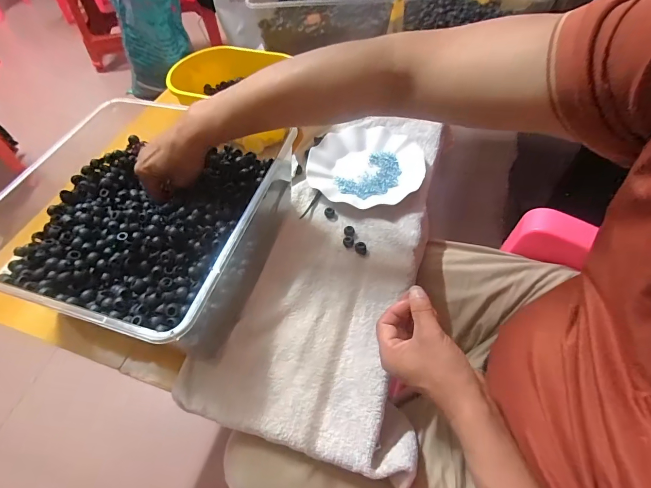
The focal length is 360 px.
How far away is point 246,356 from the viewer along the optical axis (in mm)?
415

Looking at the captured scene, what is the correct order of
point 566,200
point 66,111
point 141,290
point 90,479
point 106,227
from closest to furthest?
1. point 141,290
2. point 106,227
3. point 90,479
4. point 566,200
5. point 66,111

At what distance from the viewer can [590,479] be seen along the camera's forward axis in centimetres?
27.7

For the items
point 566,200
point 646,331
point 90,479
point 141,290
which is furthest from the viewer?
point 566,200

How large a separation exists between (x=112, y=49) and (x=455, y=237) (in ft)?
6.195

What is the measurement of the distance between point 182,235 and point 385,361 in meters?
0.275

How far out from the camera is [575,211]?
972 millimetres

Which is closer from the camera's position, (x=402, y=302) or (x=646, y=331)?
(x=646, y=331)

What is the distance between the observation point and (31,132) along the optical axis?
186.7cm

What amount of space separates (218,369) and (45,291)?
0.199 m

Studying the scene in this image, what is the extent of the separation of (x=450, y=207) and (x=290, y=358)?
79.2 cm

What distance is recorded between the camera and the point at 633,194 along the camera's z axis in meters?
0.247

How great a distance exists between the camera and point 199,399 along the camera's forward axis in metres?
0.391

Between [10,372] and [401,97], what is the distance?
1.043 meters

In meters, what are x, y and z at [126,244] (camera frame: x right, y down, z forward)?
(-0.234, 0.001, 0.412)

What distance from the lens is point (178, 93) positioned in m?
0.575

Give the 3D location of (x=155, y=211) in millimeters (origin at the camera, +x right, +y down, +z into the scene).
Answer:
(-212, -40, 439)

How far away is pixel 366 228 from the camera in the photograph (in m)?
0.516

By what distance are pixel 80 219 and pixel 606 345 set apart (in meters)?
0.551

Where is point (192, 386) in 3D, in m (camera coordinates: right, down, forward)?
(-0.149, 0.158, 0.396)

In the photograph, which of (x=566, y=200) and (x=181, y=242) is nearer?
(x=181, y=242)

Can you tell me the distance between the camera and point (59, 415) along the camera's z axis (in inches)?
30.76

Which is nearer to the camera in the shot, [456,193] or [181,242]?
[181,242]
